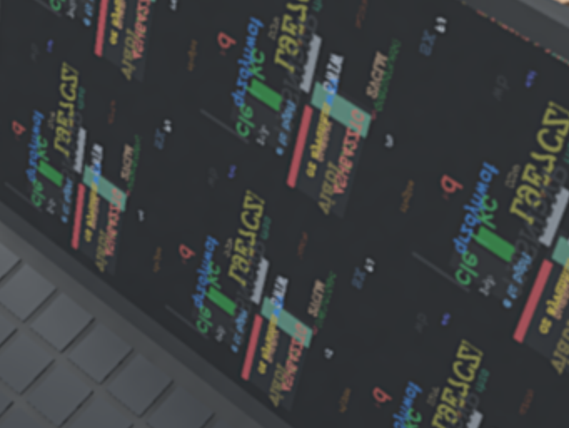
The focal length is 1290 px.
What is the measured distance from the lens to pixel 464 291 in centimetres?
34.4

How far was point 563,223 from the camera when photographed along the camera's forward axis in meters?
0.31

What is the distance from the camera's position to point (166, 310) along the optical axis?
43.5 cm

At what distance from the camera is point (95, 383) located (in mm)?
443

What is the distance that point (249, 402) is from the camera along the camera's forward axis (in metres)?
0.43

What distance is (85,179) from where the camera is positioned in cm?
43.6

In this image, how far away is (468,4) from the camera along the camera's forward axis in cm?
30.7

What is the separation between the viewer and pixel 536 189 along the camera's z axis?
0.32 metres
